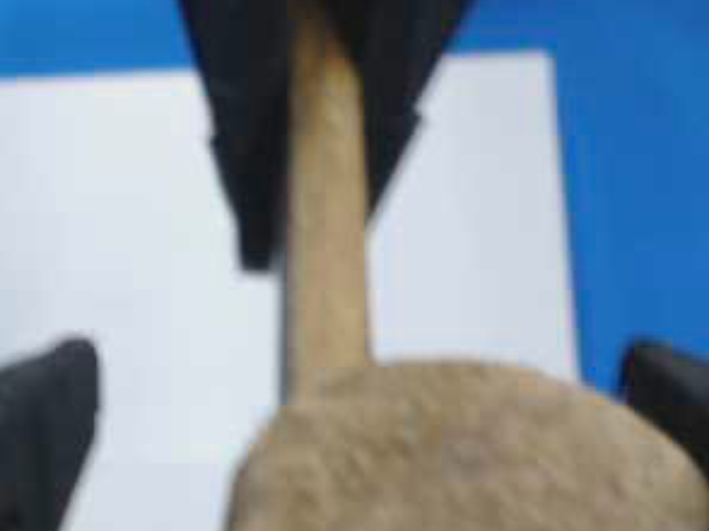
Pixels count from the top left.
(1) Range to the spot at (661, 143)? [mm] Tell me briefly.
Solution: Along the camera's viewing axis, the spot at (661, 143) is 522 mm out.
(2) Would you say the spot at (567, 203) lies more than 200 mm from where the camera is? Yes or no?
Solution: Yes
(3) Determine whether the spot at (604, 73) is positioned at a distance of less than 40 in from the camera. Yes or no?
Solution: Yes
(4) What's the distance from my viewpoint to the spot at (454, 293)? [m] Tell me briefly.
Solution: The range from the camera to the spot at (454, 293) is 0.473 m.
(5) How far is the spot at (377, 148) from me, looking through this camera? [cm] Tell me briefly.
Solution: The camera sees the spot at (377, 148) at a depth of 23.7 cm.
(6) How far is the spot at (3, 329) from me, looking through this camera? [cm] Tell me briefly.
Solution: From the lens, the spot at (3, 329) is about 47.7 cm away.
